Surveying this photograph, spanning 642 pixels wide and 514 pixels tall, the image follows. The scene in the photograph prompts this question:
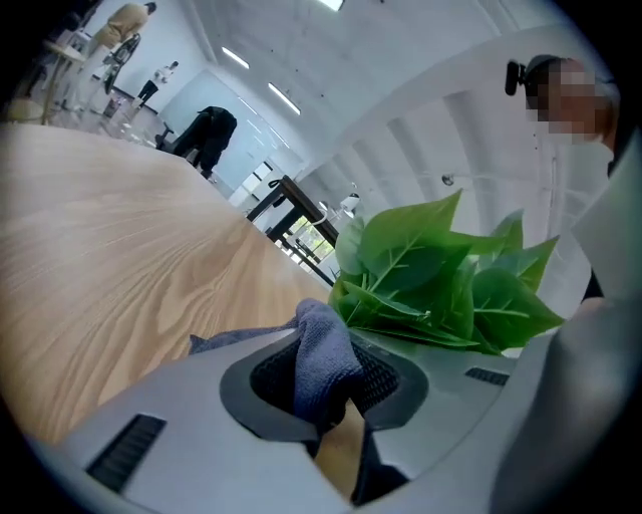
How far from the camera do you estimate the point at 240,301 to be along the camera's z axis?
0.702ft

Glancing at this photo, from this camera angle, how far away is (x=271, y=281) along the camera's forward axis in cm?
35.7

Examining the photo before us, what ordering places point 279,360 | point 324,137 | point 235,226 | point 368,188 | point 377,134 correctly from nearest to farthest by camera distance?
point 279,360
point 235,226
point 377,134
point 324,137
point 368,188

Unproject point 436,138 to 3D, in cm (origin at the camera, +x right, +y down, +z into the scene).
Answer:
(205.6, -209.0, 186.9)

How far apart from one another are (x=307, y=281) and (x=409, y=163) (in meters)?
3.810

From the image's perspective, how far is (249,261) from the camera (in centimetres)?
33.8

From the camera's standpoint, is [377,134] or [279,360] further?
[377,134]

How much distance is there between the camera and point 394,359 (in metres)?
0.062

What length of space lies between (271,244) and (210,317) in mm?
482

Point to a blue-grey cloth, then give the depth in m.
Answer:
[319, 356], 0.075 m

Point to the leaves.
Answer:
(430, 281)

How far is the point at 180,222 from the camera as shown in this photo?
21.1cm

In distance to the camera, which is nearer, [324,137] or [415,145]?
[415,145]

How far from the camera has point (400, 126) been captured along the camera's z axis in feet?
7.448

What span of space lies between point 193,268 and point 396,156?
420.8 cm

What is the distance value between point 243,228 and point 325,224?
453 mm

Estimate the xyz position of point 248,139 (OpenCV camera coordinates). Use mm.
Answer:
(-2100, -3447, 3555)

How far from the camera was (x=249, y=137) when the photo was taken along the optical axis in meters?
3.536

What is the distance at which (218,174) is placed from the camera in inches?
142.52
